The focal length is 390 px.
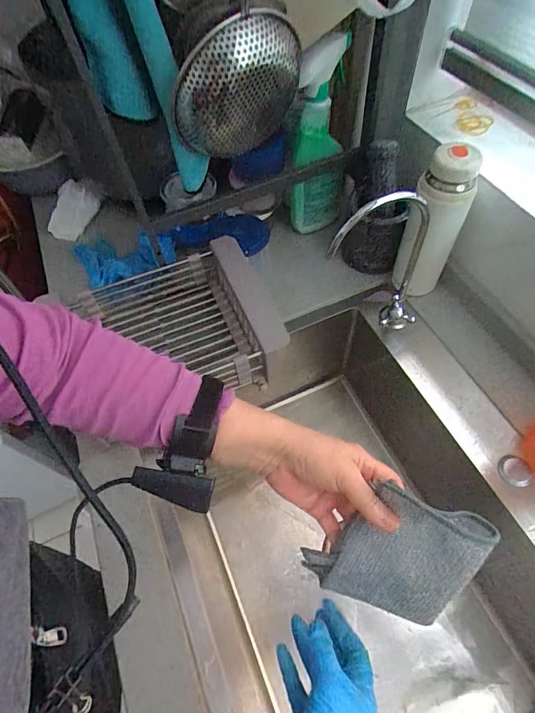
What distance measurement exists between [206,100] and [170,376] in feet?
0.879

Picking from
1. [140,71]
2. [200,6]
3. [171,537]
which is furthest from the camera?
[171,537]

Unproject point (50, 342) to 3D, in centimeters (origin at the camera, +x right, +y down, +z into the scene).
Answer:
(-16.2, -1.1, 29.1)

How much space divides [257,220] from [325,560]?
530mm

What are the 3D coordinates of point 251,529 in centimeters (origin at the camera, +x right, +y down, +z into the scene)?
(-2.7, 28.9, 65.4)

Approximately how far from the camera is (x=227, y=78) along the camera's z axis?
360mm

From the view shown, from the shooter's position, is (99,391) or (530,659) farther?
(530,659)

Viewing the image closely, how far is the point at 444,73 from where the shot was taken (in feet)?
1.794

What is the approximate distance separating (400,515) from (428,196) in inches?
14.74

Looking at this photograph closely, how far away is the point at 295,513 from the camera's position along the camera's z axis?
65.4 centimetres

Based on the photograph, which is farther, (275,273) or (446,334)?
(275,273)

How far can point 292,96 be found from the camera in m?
0.426

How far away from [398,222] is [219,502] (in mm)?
540

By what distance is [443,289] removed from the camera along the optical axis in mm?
600

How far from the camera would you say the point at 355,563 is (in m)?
0.354

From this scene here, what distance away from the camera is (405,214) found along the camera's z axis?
0.560 m

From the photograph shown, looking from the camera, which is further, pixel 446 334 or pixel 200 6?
pixel 446 334

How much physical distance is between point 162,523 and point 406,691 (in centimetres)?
41.8

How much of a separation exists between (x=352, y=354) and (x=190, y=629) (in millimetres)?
467

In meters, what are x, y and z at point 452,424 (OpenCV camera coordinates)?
(0.238, 0.088, 0.504)

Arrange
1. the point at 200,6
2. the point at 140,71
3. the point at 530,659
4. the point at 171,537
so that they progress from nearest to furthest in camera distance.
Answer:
1. the point at 200,6
2. the point at 140,71
3. the point at 171,537
4. the point at 530,659

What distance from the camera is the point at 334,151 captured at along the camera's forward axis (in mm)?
603

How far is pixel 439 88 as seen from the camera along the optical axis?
1.857ft
